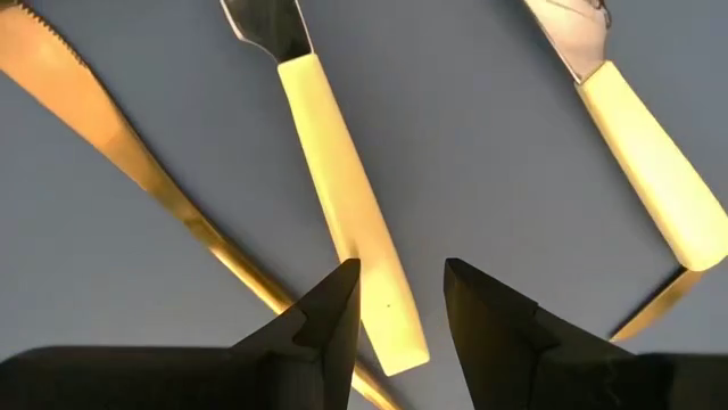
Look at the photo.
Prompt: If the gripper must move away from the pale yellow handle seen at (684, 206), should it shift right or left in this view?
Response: Left

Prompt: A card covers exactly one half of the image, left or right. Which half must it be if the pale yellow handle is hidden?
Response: Right

